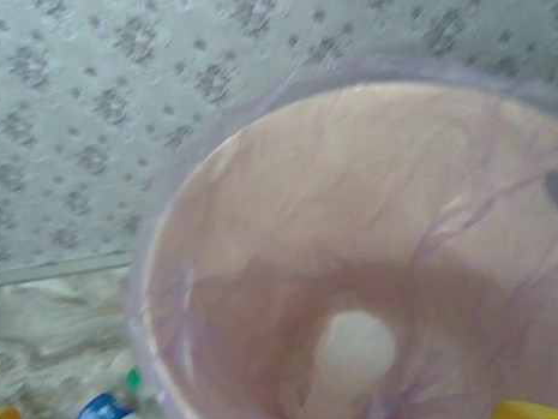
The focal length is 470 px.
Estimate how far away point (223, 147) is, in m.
0.31
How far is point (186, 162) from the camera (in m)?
0.31
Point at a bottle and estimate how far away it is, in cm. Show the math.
Pixel: (355, 345)
Edges: (314, 361), (373, 390)
Apparent span = √((373 − 314)² + (390 − 361)²) = 66 px
True span ≈ 4.6 cm
Distance from the camera = focal length × true span / apparent span = 470 × 4.6 / 66 = 32.8 cm
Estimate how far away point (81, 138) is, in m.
0.54
